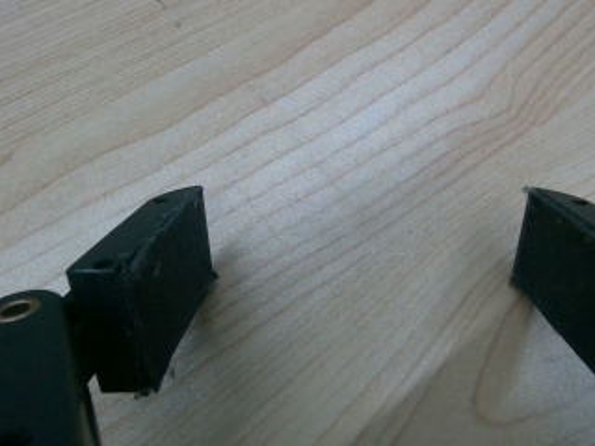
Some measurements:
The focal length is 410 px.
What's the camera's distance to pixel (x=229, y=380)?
roughly 10.1 centimetres

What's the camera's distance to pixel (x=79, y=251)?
roughly 11.6 centimetres

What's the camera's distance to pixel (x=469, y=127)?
roughly 12.4 centimetres

